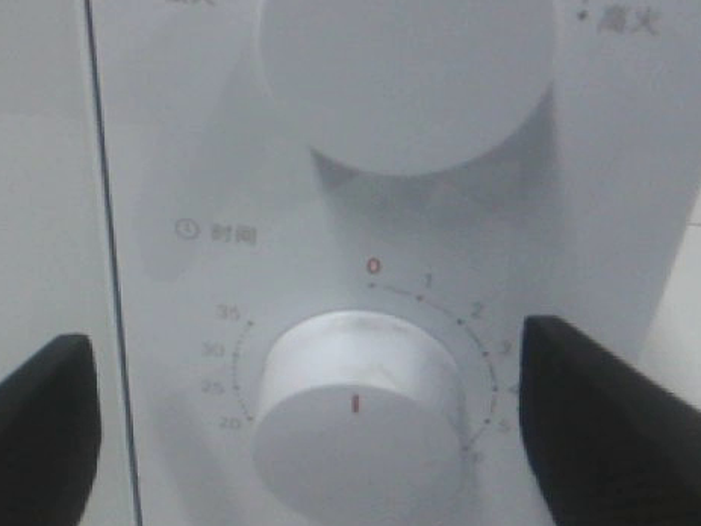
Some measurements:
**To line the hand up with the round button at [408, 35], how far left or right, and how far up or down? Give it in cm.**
Right by 1.2 cm, then up by 5.6 cm.

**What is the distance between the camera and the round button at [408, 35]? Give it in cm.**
8.9 cm.

